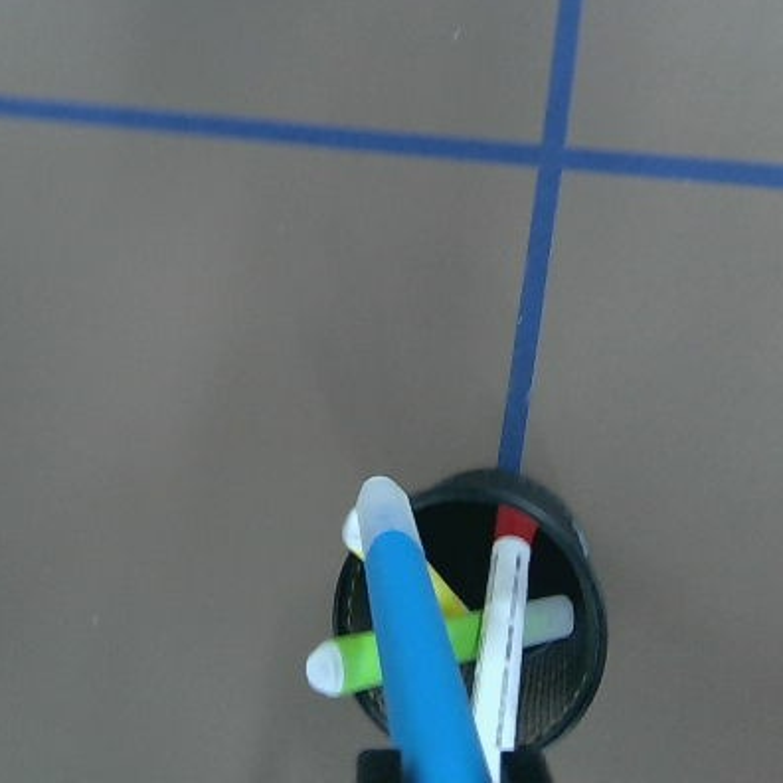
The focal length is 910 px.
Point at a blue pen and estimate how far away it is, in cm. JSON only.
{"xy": [432, 722], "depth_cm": 16.6}
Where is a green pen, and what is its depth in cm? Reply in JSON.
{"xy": [343, 665], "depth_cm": 28.8}
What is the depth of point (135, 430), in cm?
43.4
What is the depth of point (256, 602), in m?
0.416
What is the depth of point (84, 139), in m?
0.453
